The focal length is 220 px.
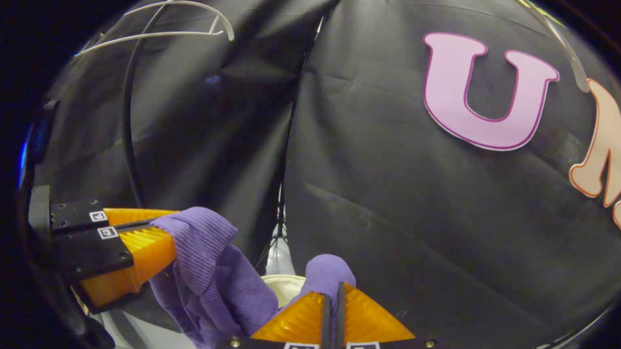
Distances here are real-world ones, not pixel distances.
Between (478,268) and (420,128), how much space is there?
436 millimetres

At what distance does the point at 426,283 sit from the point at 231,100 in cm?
82.2

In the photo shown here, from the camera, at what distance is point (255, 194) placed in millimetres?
689

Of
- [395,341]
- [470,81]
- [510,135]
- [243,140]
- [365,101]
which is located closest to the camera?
[395,341]

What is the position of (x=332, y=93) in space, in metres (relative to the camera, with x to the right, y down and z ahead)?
(0.055, -0.267, 0.567)

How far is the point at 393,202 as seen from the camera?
0.52 meters

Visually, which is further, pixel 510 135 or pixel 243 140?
pixel 243 140

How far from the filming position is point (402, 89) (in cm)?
44.1

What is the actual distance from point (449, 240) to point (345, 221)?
1.087ft

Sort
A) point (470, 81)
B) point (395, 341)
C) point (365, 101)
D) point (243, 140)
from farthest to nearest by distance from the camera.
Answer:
point (243, 140), point (365, 101), point (470, 81), point (395, 341)

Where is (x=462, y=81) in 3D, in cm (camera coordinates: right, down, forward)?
(31.4, -24.7, 32.7)

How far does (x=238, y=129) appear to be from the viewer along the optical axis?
57.2cm

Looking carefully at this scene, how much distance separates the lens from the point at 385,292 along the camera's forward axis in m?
0.60

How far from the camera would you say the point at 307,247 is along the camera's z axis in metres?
0.83

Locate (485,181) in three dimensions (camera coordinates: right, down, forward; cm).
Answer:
(36.9, 0.2, 33.6)

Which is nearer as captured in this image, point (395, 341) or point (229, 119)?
point (395, 341)

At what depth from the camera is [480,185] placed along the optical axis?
0.35 meters

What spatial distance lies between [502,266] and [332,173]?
0.58m

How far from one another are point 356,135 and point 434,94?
0.24m

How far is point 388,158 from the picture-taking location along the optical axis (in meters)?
0.51

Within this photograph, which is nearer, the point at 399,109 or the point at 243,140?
the point at 399,109

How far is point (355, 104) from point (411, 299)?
727 millimetres

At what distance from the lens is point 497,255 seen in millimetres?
315
